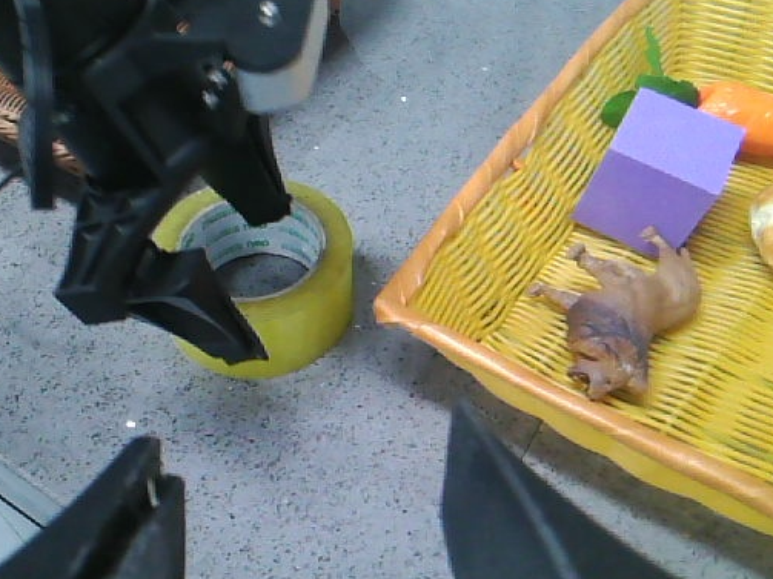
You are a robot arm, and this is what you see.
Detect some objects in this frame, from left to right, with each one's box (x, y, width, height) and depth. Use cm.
1. yellow tape roll: [154, 183, 199, 195], 38.1 cm
2. brown animal toy: [529, 227, 172, 174], 36.1 cm
3. purple cube: [573, 88, 172, 167], 39.6 cm

